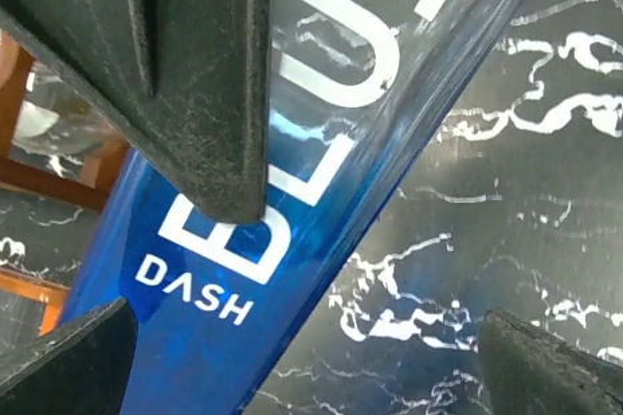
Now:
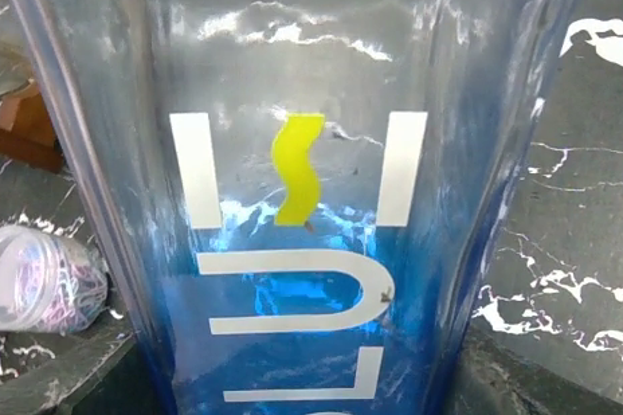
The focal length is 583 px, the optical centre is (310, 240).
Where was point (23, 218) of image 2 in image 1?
hidden
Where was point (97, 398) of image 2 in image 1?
on the gripper
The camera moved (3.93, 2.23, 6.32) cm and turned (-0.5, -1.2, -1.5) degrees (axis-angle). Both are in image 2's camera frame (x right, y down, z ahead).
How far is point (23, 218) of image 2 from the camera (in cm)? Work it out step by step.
In image 1: hidden, so can't triangulate
Estimated depth ≈ 39.8 cm
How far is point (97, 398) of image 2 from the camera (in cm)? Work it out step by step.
In image 1: it moves with the camera, so can't triangulate
Estimated depth ≈ 8.9 cm
